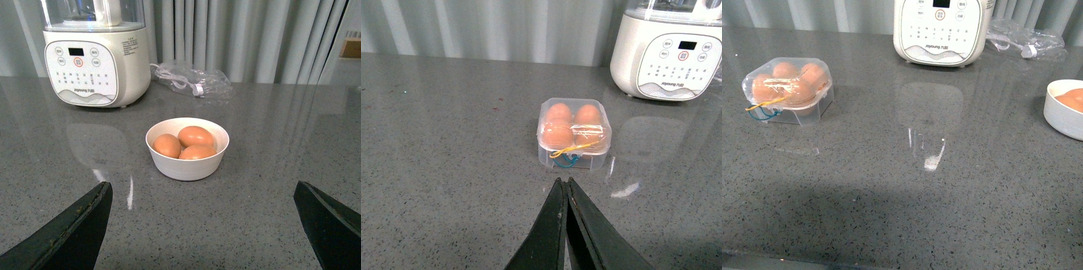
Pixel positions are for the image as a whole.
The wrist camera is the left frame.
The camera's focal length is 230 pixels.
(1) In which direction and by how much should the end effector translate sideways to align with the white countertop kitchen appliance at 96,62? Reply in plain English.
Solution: With respect to the gripper tips, the lateral displacement of the white countertop kitchen appliance at 96,62 is 173 millimeters to the left.
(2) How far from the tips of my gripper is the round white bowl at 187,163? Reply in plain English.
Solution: Right now, the round white bowl at 187,163 is 176 millimeters from the gripper tips.
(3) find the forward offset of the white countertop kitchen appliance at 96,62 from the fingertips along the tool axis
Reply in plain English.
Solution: Ignoring sideways offset, the white countertop kitchen appliance at 96,62 is ahead of the fingertips along the gripper's pointing direction by 371 millimeters.
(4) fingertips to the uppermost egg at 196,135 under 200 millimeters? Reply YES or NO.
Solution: NO
